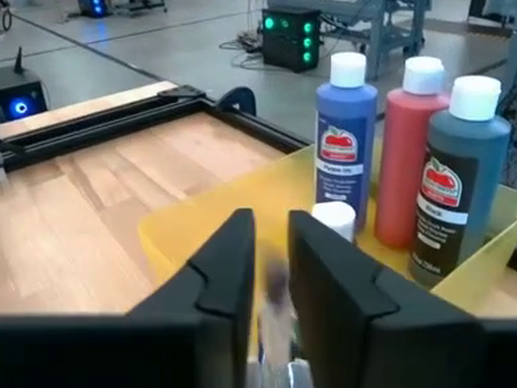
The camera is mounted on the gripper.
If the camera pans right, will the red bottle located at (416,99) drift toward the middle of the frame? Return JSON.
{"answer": "yes"}
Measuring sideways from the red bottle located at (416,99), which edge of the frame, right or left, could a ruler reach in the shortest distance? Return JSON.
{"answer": "right"}
